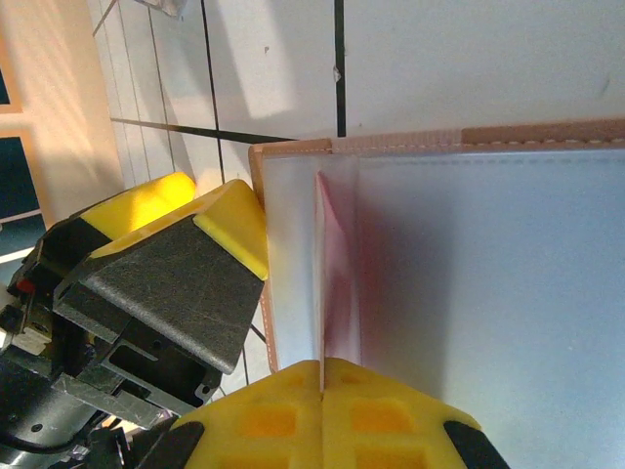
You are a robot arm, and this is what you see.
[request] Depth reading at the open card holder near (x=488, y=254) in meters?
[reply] About 0.073 m
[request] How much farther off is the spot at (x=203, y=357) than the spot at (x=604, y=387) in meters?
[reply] About 0.071 m
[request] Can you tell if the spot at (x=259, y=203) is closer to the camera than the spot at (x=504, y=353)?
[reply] Nope
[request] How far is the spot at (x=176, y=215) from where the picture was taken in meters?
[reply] About 0.131 m
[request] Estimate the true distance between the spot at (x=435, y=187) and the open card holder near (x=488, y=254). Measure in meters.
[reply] About 0.018 m
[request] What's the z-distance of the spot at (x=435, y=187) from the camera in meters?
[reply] About 0.082 m
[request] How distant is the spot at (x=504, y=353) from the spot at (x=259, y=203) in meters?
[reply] About 0.105 m
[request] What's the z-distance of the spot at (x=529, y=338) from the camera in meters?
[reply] About 0.069 m
